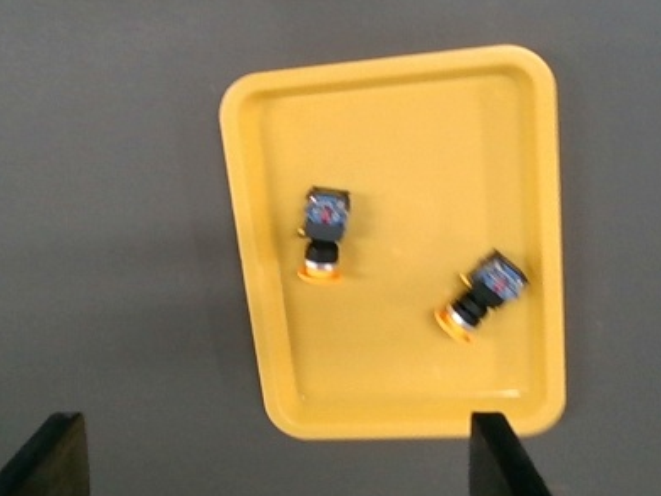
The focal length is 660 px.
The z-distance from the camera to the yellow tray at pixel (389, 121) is 0.542 m.
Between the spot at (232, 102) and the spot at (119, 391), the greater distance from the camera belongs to the spot at (119, 391).
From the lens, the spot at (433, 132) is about 0.541 m away.
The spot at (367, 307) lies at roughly 0.598 m from the camera.
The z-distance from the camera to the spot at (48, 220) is 0.614 m.
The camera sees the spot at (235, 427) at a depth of 0.659 m.
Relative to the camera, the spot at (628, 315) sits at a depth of 0.572 m.
